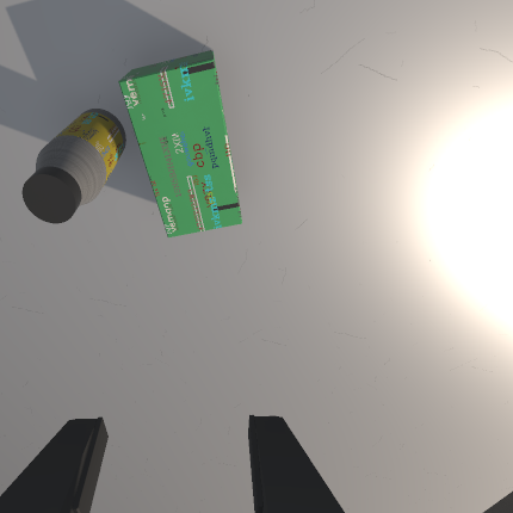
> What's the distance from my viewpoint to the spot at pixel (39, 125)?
The depth of the spot at pixel (39, 125) is 32.3 cm.
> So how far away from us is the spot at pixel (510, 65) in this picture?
The estimated depth of the spot at pixel (510, 65) from the camera is 30.2 cm.
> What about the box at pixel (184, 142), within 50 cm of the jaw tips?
yep
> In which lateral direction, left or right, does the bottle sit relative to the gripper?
The bottle lies to the gripper's left.
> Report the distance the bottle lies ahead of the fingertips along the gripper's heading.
The remaining forward travel before the fingers are even with the bottle is 18.3 cm.
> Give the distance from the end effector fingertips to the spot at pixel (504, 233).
From the end effector fingertips to the spot at pixel (504, 233) it is 44.1 cm.
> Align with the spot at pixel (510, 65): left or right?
With the gripper as reference, the spot at pixel (510, 65) sits to the right.
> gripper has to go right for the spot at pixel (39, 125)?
nope
